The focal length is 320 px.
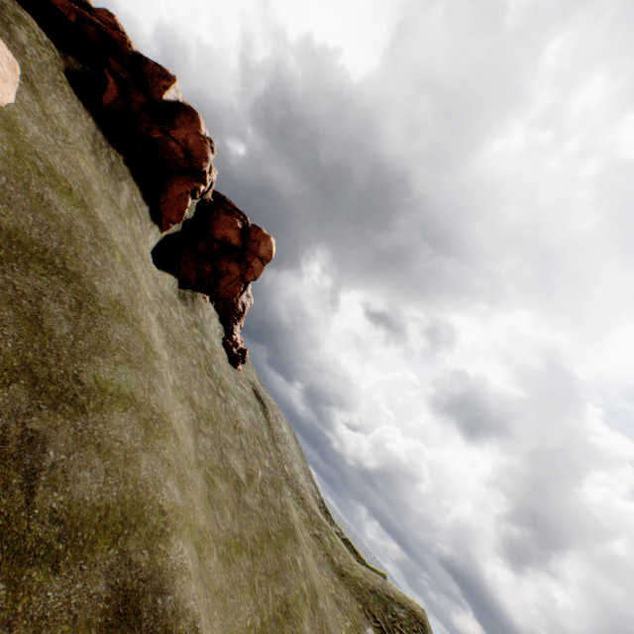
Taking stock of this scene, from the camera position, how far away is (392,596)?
1305 inches

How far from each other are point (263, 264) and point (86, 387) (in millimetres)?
21753

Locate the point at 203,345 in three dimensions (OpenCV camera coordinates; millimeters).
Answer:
(-7682, 1912, 21469)

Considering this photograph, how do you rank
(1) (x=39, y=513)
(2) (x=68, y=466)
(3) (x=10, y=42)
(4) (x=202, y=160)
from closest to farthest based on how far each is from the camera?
(1) (x=39, y=513)
(2) (x=68, y=466)
(3) (x=10, y=42)
(4) (x=202, y=160)

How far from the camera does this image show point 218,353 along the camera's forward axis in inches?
941

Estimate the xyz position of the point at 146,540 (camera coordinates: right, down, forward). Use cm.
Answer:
(-438, 573, 813)

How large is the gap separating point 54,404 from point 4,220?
4.95m

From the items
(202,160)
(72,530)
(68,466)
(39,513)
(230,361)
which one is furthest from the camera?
(230,361)

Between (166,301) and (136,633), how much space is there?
1461 centimetres

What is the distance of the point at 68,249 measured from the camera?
983 cm

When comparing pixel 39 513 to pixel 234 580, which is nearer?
pixel 39 513

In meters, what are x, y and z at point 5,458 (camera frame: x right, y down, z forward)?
(-6.11, 2.77, 6.22)

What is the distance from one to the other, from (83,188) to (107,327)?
5.73 meters

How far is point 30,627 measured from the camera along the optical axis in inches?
214

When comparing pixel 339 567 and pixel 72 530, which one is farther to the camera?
pixel 339 567

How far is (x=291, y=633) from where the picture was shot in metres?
14.8

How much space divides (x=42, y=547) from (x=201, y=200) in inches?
989

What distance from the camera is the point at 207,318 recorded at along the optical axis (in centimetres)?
2494

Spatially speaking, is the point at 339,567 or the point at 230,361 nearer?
the point at 230,361

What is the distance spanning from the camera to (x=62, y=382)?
26.2ft

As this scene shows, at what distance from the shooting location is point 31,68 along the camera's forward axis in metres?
11.5

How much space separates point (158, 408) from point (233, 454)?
8.85 metres

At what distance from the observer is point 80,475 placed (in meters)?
7.29
